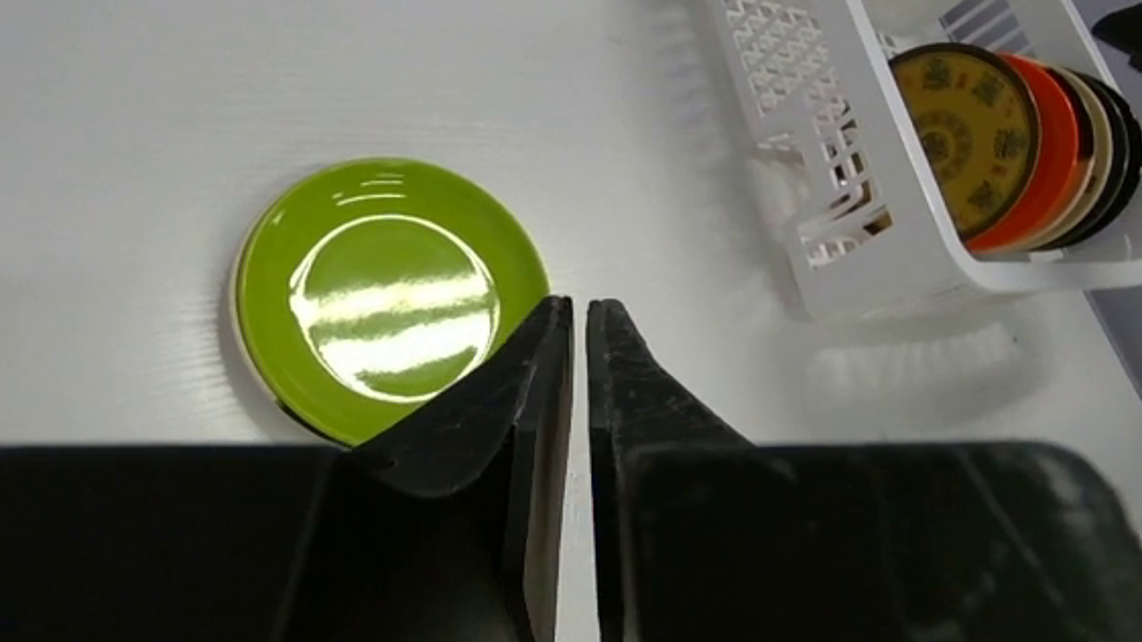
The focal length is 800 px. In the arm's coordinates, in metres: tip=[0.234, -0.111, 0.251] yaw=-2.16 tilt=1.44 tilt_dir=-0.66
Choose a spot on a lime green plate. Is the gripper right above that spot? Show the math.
Lime green plate: at (385, 275)
Where the gripper would land: (311, 524)
Gap right in the image ≈ 0.013 m
Gap up in the image ≈ 0.117 m
Image right, in the arm's axes = (cos(yaw), sin(yaw)) = (cos(-2.16), sin(-2.16)) = (-0.556, -0.831)
Image up, in the arm's axes = (-sin(yaw), cos(yaw)) = (0.831, -0.556)
Move = gap right × image right + gap up × image up = 0.013 × (-0.556, -0.831) + 0.117 × (0.831, -0.556) = (0.090, -0.076) m
New position = tip + move = (0.234, -0.111) + (0.090, -0.076) = (0.324, -0.187) m
Distance to move = √(0.090² + (-0.076)²) = 0.118 m
Lined up (within 0.02 m)? 0.118 ≥ 0.02, so no
